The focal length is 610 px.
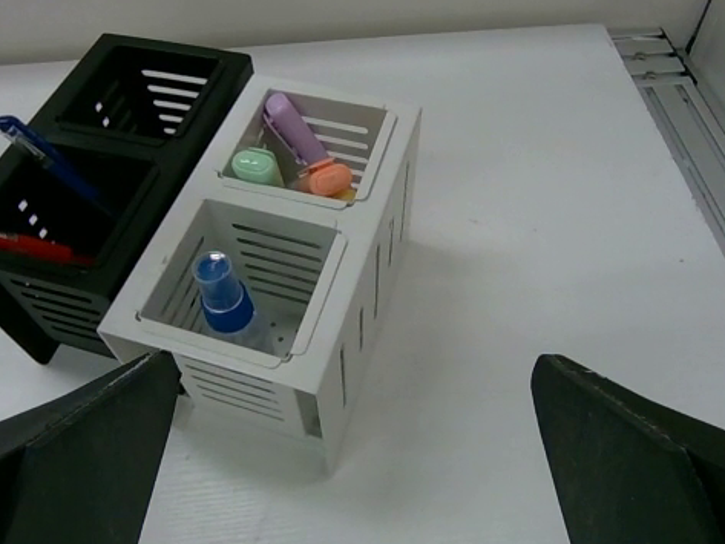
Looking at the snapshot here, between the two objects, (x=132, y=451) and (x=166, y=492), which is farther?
(x=166, y=492)

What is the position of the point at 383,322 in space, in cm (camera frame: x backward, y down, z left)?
(-41.2, 3.5, -1.4)

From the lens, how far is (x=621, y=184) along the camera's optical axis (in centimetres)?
48.0

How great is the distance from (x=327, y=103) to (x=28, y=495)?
301 mm

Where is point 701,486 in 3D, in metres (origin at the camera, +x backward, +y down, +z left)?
(-0.076, 0.027, -0.043)

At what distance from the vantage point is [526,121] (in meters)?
0.52

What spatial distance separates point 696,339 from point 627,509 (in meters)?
0.35

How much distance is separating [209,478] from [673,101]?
511mm

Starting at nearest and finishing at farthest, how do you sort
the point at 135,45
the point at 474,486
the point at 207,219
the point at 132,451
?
the point at 132,451
the point at 207,219
the point at 474,486
the point at 135,45

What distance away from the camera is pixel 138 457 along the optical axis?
12.6 centimetres

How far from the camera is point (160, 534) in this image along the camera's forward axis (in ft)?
1.10

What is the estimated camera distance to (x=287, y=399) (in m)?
0.29

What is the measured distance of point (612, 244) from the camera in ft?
1.47

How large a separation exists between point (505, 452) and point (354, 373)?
10.4cm

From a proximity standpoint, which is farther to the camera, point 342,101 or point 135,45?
point 135,45

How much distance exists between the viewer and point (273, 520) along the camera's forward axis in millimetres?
339

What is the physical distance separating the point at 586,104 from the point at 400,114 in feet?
0.86

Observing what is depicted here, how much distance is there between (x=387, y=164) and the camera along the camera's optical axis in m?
0.32

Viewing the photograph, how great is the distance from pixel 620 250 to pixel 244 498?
311 millimetres

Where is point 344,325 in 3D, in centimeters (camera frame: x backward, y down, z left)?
(-27.3, 2.4, 0.8)

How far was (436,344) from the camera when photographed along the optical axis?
1.320ft

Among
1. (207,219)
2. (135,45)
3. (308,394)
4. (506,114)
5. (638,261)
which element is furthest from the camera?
(506,114)

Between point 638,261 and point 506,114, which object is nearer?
point 638,261
